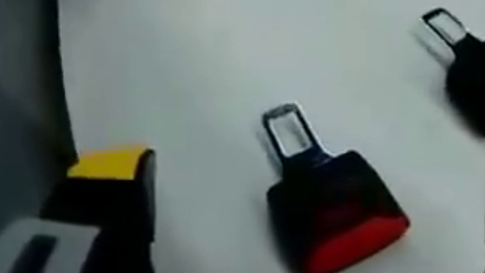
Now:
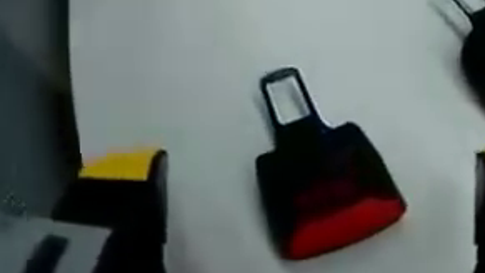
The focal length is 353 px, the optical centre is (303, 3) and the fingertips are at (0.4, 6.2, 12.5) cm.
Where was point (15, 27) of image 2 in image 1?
[1, 65]
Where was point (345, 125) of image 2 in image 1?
[347, 153]
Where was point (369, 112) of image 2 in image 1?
[364, 141]
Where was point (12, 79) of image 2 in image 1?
[0, 117]
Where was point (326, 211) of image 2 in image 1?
[336, 232]
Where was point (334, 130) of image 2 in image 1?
[336, 159]
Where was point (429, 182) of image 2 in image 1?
[424, 203]
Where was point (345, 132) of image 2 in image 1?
[347, 159]
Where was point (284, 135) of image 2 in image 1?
[289, 167]
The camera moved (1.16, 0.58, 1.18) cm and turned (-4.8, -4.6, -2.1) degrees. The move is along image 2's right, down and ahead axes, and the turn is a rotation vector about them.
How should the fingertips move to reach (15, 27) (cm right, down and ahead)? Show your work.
Match in image 1: (1, 65)
Lens distortion: too large to triangulate
Depth ≈ 20.0 cm
Right of the camera ≈ -21.7 cm
Down from the camera ≈ 1.8 cm
Offset = (right, down, depth) - fingertips = (-21.7, 1.8, 20.0) - (0.4, 6.2, 12.5) = (-22.1, -4.4, 7.5) cm
Is that point where the fingertips would close? no
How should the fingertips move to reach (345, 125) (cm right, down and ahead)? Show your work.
Match in image 1: (347, 153)
Lens distortion: noticeable, but triangulation still works here
Corrected for the turn = (347, 153) rotated by (4.8, 4.6, 2.1) degrees = (369, 123)
Disparity in x = 369 - 345 = 24 px
Pixels from centre = 369 - 303 = 66 px
Depth = (focal length × move right - pixels from centre × move ahead) / disparity = (353 × 1.16 - 66 × 1.18) / 24 = (409.48 - 77.88) / 24 = 331.6 / 24 = 13.8 cm
Right of the camera ≈ 1.7 cm
Down from the camera ≈ 5.0 cm
Offset = (right, down, depth) - fingertips = (1.7, 5.0, 13.8) - (0.4, 6.2, 12.5) = (1.3, -1.2, 1.3) cm
Is that point where the fingertips would close? maybe
